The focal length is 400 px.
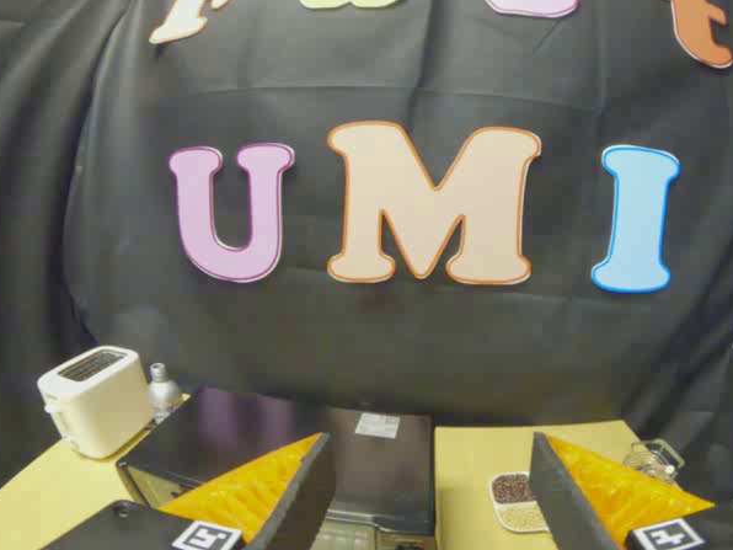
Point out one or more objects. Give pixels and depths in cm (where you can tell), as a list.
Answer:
- small glass jar [657,459]
- black toaster oven [347,497]: 33.3 cm
- small metal shaker [164,391]: 59.3 cm
- white pop-up toaster [92,398]

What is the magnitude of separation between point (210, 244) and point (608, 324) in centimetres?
80.6

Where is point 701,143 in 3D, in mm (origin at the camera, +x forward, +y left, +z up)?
(548, -640, 311)

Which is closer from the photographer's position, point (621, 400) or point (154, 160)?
point (621, 400)

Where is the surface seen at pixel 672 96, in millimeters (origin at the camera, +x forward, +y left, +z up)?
(543, -571, 415)

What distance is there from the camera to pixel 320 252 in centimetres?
73.4

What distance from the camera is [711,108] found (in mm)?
527

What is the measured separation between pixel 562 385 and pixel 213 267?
2.484 ft

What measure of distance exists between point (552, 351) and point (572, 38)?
0.699m

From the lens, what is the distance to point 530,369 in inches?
27.56

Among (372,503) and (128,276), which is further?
(128,276)

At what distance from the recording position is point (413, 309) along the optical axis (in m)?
0.719

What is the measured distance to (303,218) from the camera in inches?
28.62

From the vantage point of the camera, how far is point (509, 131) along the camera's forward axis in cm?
61.9

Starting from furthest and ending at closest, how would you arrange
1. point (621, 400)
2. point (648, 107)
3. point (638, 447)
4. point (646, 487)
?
1. point (621, 400)
2. point (648, 107)
3. point (638, 447)
4. point (646, 487)

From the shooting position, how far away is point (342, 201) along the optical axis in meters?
0.703

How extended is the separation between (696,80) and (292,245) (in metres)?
0.914

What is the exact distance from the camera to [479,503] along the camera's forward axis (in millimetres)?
507
